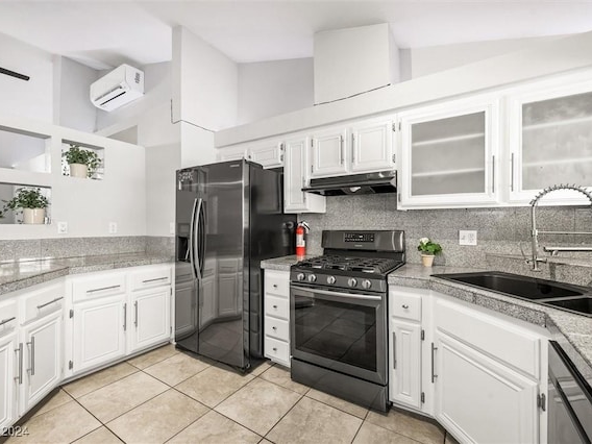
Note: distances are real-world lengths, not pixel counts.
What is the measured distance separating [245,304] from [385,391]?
1.24 metres

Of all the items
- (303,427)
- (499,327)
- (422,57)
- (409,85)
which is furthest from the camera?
(422,57)

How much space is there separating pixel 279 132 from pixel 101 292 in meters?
2.12

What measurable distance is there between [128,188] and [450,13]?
138 inches

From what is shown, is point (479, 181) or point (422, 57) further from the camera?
point (422, 57)

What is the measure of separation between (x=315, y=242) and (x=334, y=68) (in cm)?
168

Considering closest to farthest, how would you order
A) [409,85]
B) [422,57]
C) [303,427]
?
[303,427]
[409,85]
[422,57]

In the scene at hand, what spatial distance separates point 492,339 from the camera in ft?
4.37

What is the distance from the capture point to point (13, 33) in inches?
133

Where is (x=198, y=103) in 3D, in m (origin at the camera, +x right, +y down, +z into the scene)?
(-1.07, -1.31, 3.16)

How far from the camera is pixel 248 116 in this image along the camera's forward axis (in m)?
3.58

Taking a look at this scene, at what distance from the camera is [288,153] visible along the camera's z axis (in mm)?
2757

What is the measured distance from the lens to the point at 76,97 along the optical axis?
4214 millimetres

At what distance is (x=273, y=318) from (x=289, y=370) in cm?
48

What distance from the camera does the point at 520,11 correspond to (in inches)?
75.9

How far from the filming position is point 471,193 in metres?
1.90

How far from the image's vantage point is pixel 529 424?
119cm

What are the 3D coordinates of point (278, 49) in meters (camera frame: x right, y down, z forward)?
(-0.18, -1.90, 3.13)

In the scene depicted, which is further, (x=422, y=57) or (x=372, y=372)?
(x=422, y=57)

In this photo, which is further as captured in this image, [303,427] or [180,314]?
[180,314]

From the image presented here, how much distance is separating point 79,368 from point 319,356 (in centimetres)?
189

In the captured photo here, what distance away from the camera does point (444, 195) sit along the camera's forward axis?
78.9 inches

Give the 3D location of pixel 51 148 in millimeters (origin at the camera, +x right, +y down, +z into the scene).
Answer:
(-2273, -685, 2702)
